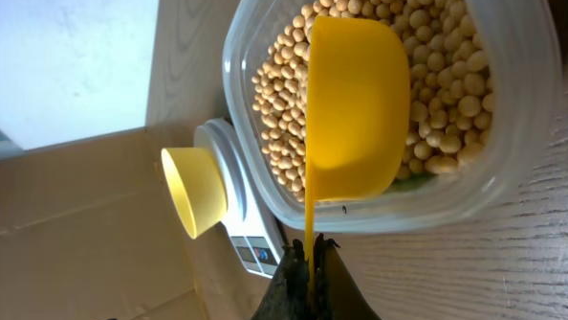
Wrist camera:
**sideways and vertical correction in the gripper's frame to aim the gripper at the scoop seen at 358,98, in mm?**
Right 17mm, then up 50mm.

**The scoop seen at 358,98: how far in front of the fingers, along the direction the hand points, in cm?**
Roughly 1.7cm.

